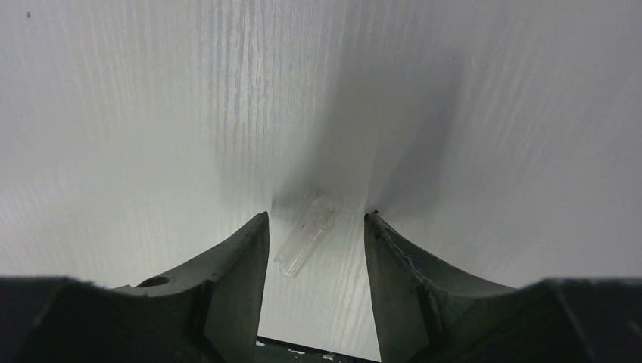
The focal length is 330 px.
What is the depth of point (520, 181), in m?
0.132
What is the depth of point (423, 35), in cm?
11.1
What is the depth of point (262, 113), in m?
0.133
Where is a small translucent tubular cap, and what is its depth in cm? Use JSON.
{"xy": [315, 224], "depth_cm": 15.8}
